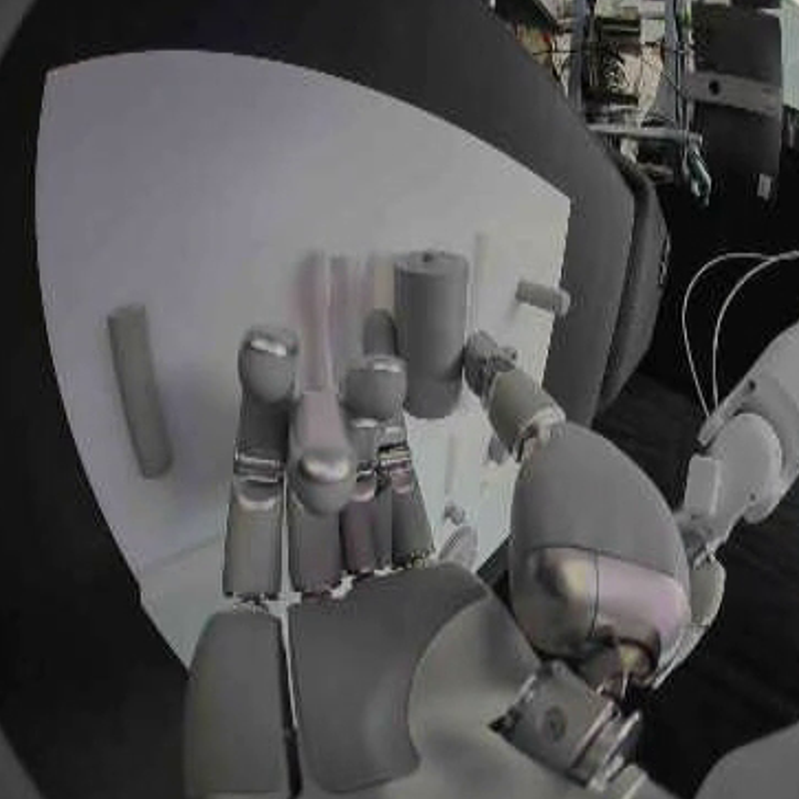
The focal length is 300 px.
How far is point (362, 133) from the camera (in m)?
0.112
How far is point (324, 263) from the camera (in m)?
0.120
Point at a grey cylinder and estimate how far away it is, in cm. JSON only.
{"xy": [428, 285], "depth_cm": 11.9}
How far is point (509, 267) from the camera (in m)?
0.220
